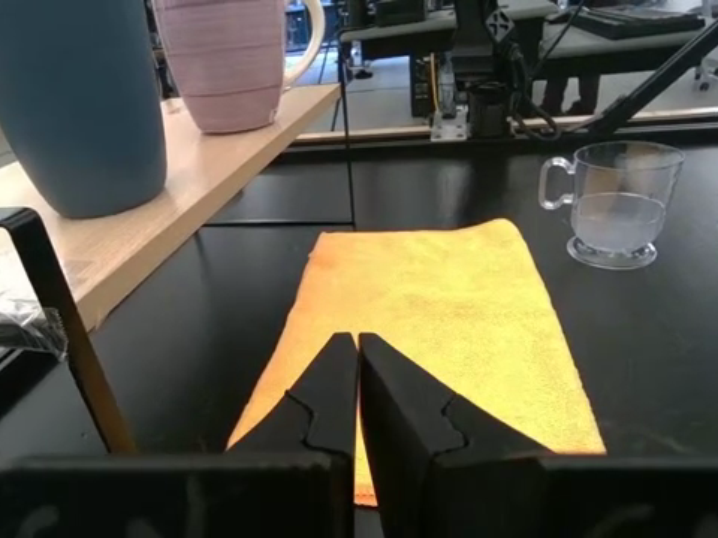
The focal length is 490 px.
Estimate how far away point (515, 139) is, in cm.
66.5
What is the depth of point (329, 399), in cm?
7.2
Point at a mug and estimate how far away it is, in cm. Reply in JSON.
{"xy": [626, 172], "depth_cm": 35.8}
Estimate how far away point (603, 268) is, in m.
0.38
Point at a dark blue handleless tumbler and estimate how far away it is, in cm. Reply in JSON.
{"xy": [57, 53], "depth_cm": 17.8}
